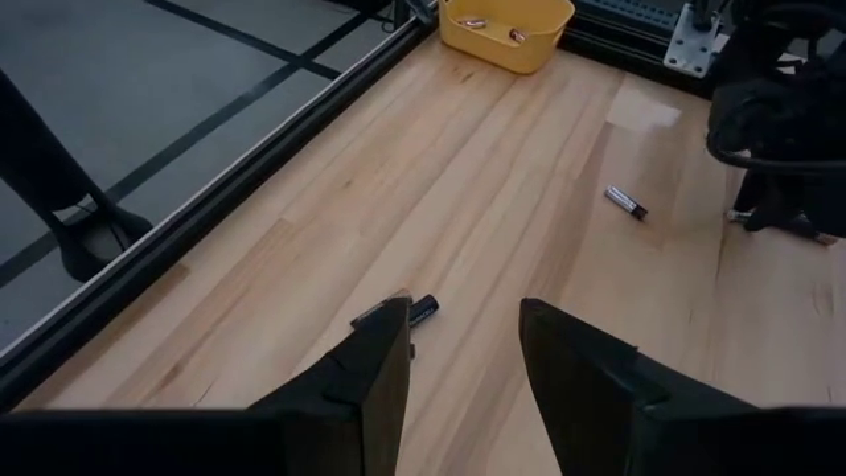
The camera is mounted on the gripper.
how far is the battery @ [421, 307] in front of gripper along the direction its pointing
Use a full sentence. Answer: The approach-axis offset between the TCP and the battery @ [421, 307] is 18.0 cm.
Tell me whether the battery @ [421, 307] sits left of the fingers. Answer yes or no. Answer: Yes.
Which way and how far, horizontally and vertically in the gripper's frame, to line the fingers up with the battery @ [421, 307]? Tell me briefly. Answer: The gripper should go 1.4 cm left and 9.6 cm down.
